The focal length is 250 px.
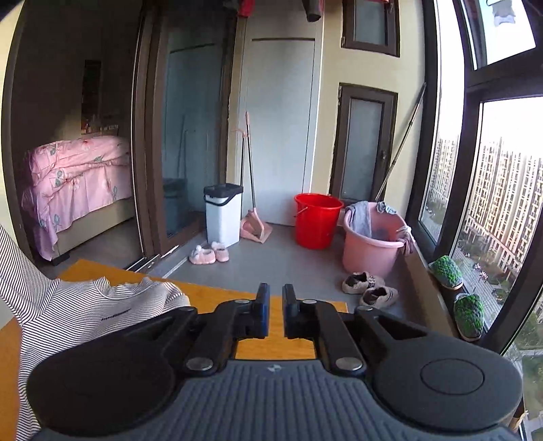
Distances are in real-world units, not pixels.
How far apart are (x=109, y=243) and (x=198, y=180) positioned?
2.776ft

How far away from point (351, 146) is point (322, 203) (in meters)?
0.481

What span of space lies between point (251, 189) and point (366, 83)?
1.157 meters

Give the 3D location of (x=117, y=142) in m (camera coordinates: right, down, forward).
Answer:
(-1.047, -0.583, 1.368)

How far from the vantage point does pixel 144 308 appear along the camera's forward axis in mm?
308

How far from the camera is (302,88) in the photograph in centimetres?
162.0

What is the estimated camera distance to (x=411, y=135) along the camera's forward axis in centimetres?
154.8

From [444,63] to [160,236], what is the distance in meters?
2.186

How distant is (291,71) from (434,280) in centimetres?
164.4

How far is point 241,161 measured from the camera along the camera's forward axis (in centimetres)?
193.0

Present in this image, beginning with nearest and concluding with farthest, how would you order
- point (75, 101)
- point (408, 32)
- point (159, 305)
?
1. point (159, 305)
2. point (408, 32)
3. point (75, 101)

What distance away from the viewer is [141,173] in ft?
3.774

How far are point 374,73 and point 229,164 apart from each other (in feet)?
4.394

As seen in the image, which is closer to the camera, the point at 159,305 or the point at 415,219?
the point at 159,305

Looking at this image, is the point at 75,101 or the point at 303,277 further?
the point at 75,101

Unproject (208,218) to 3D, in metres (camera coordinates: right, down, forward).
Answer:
(-0.427, -0.071, 1.579)

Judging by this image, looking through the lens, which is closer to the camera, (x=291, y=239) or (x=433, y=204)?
(x=433, y=204)

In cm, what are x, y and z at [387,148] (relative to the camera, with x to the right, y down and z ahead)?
(81.2, -59.3, 164.2)

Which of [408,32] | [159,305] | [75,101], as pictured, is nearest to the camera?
[159,305]

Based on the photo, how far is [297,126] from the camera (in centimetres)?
173.7

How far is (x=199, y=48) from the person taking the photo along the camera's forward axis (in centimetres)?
159.9

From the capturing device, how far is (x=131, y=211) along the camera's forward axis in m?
1.785

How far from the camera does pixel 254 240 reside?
1.765 m
